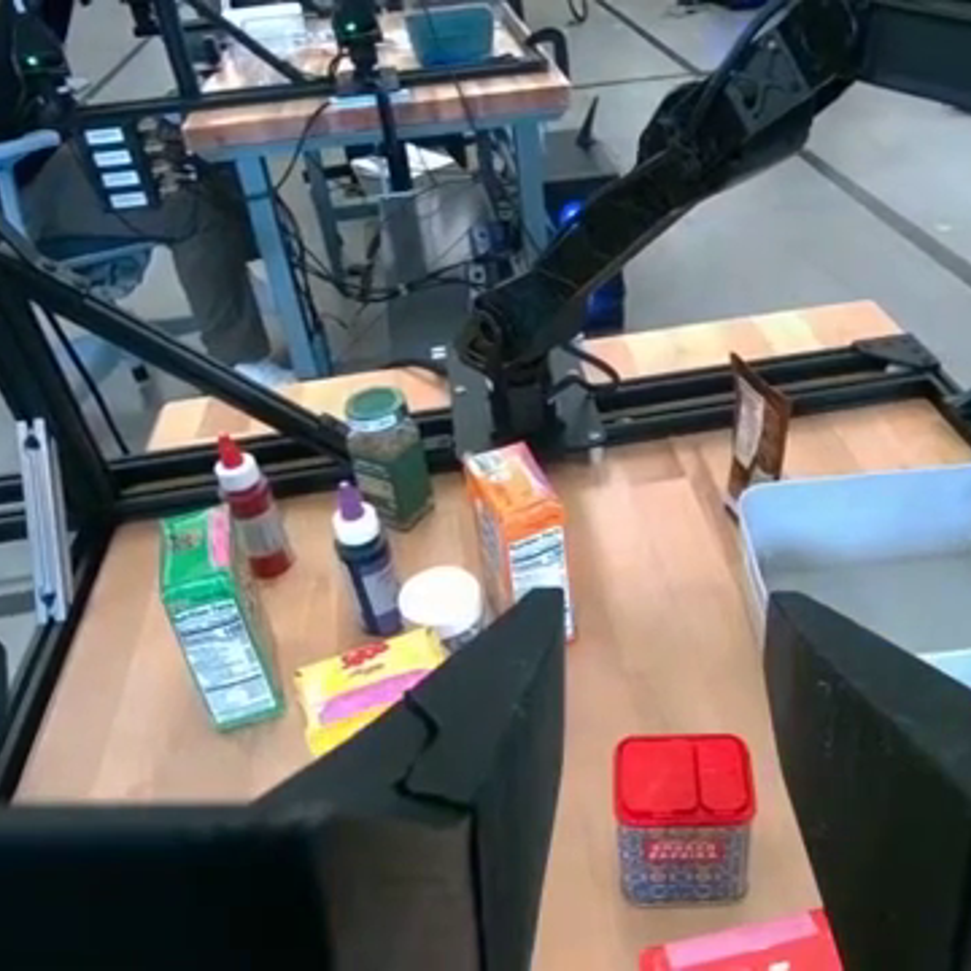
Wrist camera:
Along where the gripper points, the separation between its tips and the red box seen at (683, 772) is 24.3 cm.
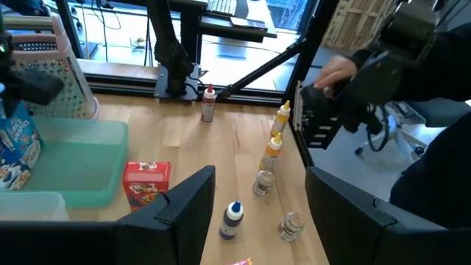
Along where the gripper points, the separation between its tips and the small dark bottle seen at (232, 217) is 23.8 cm.
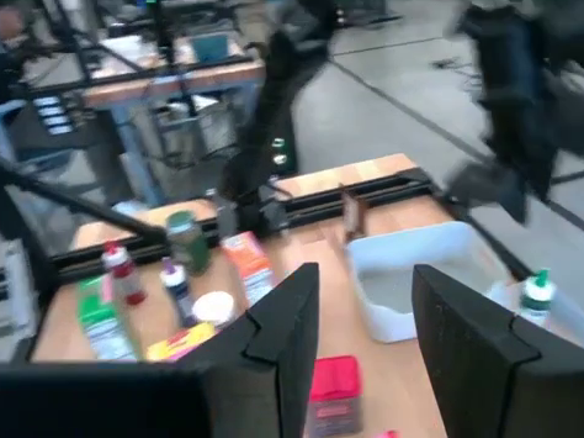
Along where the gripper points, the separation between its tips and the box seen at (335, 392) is 21.8 cm.
